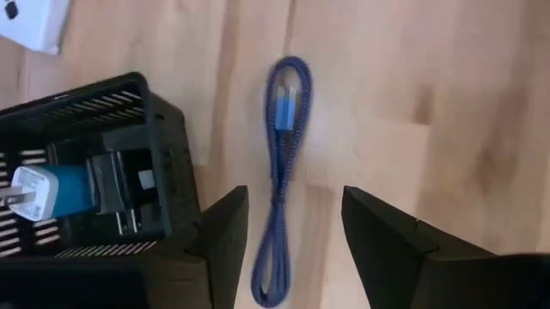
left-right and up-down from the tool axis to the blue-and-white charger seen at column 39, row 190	left by 164 millimeters, then down by 30 millimeters
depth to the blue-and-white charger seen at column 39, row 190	180 millimeters
